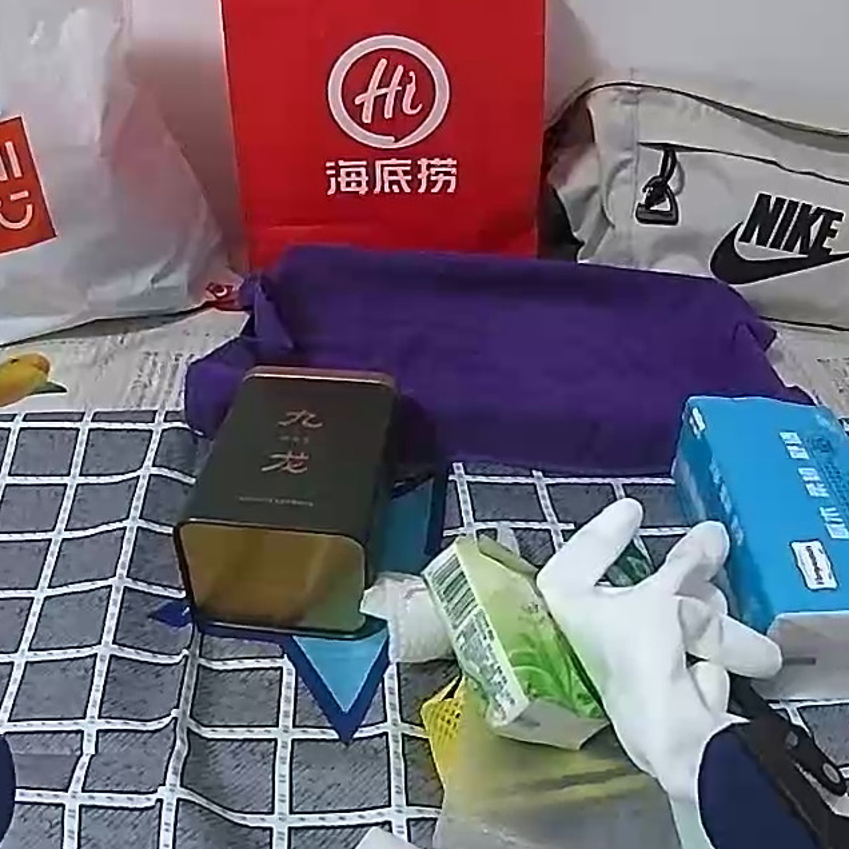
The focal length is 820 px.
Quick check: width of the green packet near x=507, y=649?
approx. 3.7 cm
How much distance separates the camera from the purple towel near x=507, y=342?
approx. 54.7 cm
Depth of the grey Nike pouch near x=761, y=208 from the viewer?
approx. 54.9 cm
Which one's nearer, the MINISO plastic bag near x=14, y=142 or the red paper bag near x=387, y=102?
the MINISO plastic bag
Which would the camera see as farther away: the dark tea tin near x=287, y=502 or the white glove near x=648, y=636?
the dark tea tin
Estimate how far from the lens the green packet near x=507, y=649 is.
approx. 26.4 cm
